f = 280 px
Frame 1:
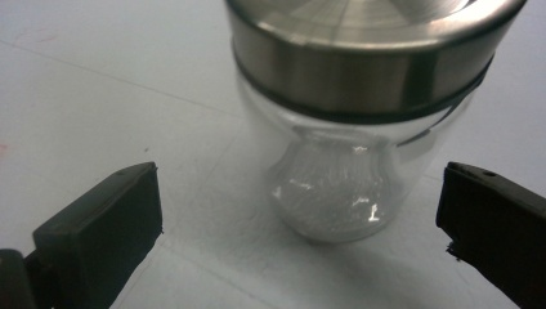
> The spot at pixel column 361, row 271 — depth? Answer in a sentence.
The camera sees the spot at pixel column 361, row 271 at a depth of 132 mm.
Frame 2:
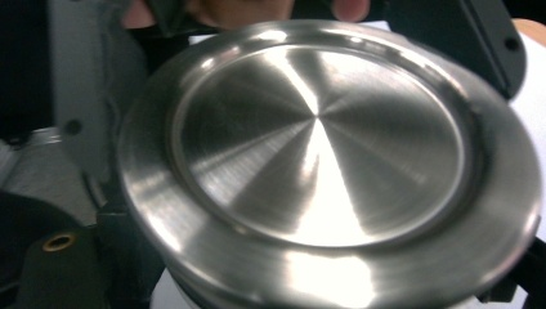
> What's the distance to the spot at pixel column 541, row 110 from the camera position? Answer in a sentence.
The z-distance from the camera to the spot at pixel column 541, row 110 is 304 mm.
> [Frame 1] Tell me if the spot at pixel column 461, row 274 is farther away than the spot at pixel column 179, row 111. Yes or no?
no
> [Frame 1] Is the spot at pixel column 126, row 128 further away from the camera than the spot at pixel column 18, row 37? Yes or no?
no
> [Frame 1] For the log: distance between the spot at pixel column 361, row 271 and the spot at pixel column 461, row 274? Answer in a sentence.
distance from the spot at pixel column 361, row 271 to the spot at pixel column 461, row 274 is roughly 45 mm
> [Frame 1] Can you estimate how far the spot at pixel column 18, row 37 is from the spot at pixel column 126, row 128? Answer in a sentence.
From the spot at pixel column 126, row 128 to the spot at pixel column 18, row 37 it is 205 mm.
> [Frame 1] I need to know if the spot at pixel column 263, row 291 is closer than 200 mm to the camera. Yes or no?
yes
